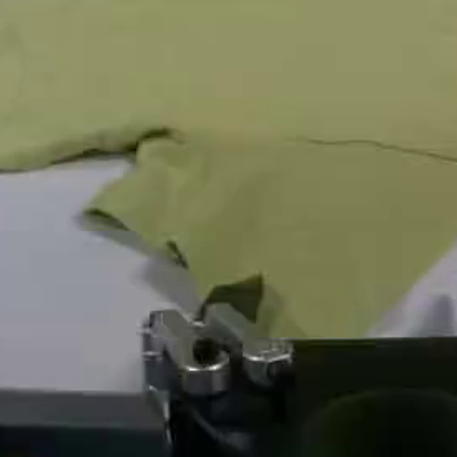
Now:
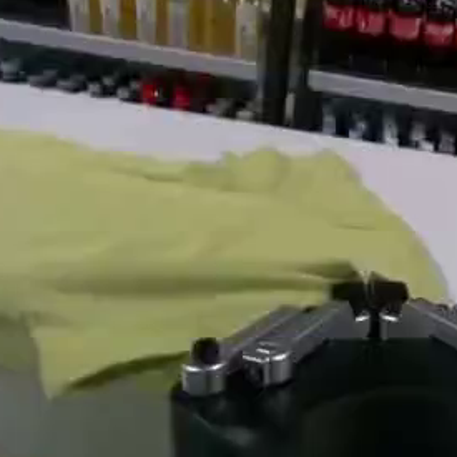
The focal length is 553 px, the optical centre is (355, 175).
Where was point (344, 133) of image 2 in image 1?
out of view
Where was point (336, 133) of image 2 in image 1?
out of view
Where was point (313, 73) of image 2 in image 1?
out of view
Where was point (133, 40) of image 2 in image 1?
out of view
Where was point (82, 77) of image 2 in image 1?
out of view
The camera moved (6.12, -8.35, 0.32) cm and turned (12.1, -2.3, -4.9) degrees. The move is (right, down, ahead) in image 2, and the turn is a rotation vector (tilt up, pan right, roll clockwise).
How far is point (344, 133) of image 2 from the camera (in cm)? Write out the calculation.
In image 1: out of view, so can't triangulate
Depth ≈ 134.3 cm
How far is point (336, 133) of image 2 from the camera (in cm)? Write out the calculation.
In image 1: out of view, so can't triangulate
Depth ≈ 135.0 cm
